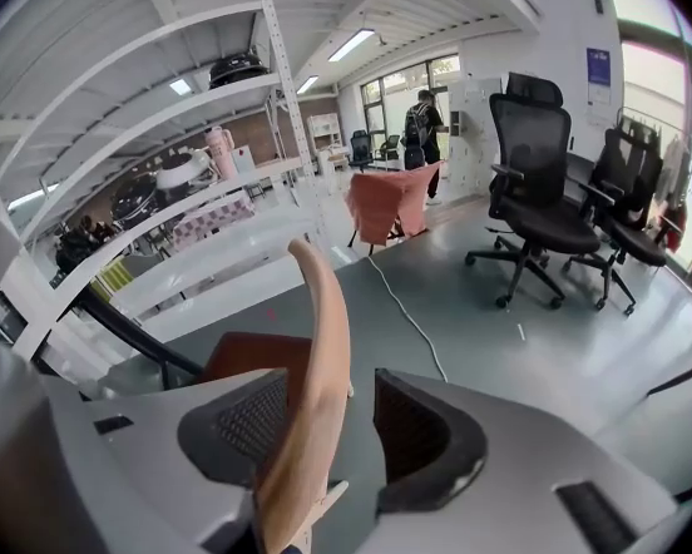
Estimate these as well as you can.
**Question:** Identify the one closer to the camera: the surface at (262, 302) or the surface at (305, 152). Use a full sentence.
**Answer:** Measured from the camera, the closer of the surface at (262, 302) and the surface at (305, 152) is the surface at (305, 152).

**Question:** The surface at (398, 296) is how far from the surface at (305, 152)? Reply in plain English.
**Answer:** Straight-line distance, the surface at (305, 152) to the surface at (398, 296): 0.882 m.

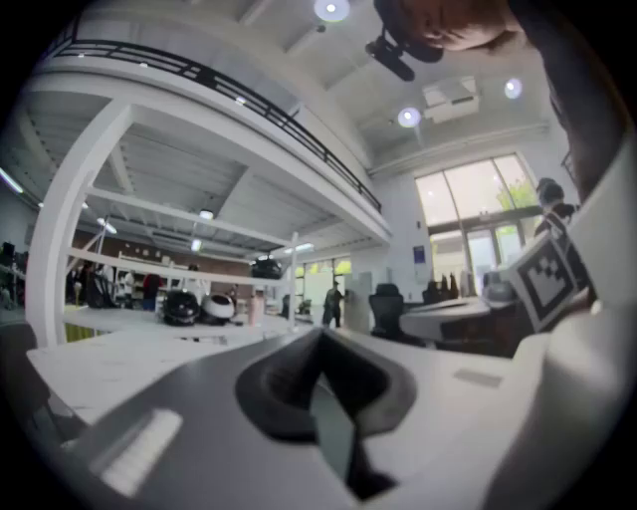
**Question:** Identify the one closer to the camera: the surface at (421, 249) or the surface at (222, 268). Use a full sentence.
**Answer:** Measured from the camera, the closer of the surface at (421, 249) and the surface at (222, 268) is the surface at (421, 249).

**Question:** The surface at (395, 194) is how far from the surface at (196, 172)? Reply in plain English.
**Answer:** Straight-line distance, the surface at (196, 172) to the surface at (395, 194): 4.711 m.

